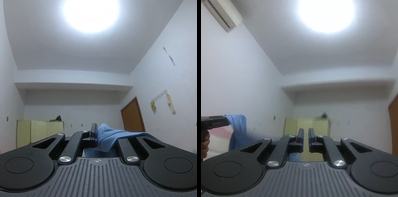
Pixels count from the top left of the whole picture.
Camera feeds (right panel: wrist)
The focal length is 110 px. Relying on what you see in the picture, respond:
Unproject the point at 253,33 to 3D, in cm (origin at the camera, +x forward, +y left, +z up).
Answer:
(171.3, 85.0, 118.4)

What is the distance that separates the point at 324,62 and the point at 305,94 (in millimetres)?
1290

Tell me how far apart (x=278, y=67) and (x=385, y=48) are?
2227mm

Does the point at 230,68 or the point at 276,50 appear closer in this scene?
the point at 230,68

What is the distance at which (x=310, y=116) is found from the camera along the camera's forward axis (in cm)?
297.5

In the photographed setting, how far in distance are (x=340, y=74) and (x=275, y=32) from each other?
1554 mm

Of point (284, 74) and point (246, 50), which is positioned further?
point (284, 74)

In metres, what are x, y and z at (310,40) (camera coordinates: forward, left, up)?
(1.732, -0.177, 0.981)

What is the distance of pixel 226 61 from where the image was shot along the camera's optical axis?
135.7 cm

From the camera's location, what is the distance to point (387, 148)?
1.798 meters

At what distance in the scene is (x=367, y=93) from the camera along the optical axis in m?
2.627

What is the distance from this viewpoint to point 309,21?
1427mm

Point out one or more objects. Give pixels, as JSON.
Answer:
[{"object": "air conditioner", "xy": [221, 15]}]

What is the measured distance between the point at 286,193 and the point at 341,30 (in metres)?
1.898

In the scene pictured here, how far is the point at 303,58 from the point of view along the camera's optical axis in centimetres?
211.6

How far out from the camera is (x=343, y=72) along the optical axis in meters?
2.271

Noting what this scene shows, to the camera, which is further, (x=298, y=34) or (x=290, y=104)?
(x=290, y=104)

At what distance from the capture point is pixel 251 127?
5.385ft
